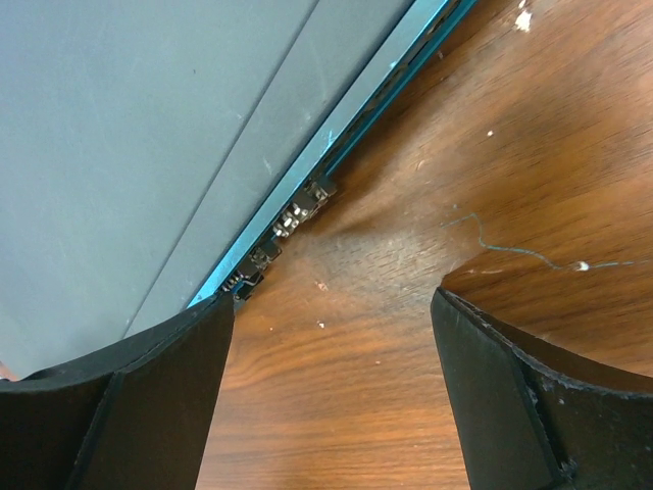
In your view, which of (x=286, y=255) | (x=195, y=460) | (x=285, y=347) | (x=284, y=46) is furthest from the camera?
(x=285, y=347)

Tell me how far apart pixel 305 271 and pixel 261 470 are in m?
0.180

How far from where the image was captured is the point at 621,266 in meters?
0.117

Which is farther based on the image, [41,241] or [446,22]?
[41,241]

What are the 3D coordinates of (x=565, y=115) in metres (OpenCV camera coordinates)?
(0.062, -0.036, 0.107)

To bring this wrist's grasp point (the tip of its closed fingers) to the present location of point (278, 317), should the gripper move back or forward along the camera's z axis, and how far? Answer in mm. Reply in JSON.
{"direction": "forward", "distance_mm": 48}

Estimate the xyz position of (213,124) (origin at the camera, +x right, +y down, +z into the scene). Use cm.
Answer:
(-3.2, -3.4, 10.7)

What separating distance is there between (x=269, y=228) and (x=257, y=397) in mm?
147

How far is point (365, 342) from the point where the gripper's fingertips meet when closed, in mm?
39

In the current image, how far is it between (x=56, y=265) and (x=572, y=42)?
0.218 meters

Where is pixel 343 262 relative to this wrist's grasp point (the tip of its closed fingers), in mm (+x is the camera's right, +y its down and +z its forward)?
(5, -13, 14)

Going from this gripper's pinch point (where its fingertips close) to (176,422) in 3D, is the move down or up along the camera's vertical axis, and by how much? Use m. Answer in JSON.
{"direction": "down", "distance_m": 0.024}

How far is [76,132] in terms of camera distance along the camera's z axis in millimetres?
136

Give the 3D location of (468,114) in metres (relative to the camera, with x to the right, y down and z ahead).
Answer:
(0.040, -0.040, 0.118)

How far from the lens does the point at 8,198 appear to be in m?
0.179

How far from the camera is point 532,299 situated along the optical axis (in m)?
0.134

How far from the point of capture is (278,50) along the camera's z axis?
0.089 metres

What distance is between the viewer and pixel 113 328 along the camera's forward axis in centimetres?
18.8

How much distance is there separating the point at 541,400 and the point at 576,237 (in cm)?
6.7

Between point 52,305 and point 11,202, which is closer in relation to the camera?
point 11,202

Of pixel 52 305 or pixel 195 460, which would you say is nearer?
pixel 195 460

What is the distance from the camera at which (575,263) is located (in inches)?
4.82

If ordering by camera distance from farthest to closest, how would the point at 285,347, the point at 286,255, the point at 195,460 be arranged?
the point at 285,347 > the point at 286,255 > the point at 195,460

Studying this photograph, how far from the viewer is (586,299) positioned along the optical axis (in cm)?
12.6

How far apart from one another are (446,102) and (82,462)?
0.398 feet

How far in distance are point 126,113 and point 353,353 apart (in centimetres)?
13.1

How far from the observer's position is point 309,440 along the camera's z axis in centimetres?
23.3
